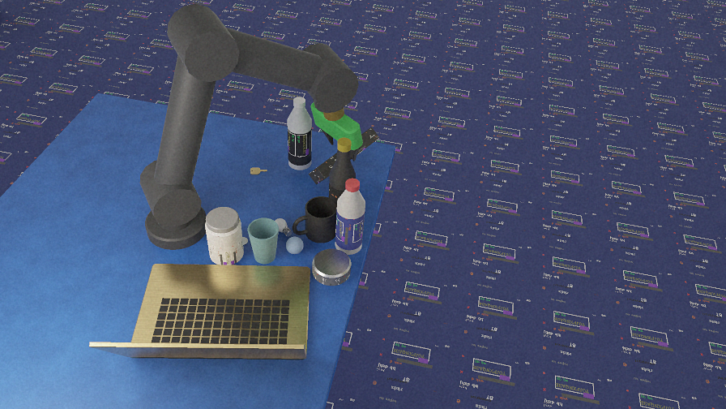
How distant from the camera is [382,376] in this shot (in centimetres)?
214.4

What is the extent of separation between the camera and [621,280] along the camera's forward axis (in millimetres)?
2527

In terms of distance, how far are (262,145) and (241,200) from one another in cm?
21.9

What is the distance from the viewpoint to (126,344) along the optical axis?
39.85 inches

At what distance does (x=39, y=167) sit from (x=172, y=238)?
18.56 inches

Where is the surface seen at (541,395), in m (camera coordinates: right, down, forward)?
(0.604, 0.645, 2.128)

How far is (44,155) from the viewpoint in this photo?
5.339ft

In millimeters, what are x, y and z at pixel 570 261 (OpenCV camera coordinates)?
(850, 234, 2584)

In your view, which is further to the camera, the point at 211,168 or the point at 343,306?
the point at 211,168

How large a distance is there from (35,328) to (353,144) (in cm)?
76.6

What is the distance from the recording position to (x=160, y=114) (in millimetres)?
1784

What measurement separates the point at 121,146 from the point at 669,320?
203.8cm

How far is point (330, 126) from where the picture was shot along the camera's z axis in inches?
58.18

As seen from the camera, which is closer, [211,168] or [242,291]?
[242,291]

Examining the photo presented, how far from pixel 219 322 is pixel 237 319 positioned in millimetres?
34

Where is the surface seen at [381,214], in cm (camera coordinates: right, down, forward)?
(7.9, 4.4, 271.5)

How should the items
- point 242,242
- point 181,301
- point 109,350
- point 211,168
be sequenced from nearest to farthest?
1. point 109,350
2. point 181,301
3. point 242,242
4. point 211,168

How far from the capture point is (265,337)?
1254 mm

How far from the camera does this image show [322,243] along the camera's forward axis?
1.464 meters

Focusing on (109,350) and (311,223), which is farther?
(311,223)

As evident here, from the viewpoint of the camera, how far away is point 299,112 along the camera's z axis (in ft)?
5.057

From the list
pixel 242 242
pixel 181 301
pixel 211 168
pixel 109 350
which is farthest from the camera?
pixel 211 168

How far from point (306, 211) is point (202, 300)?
0.984 feet
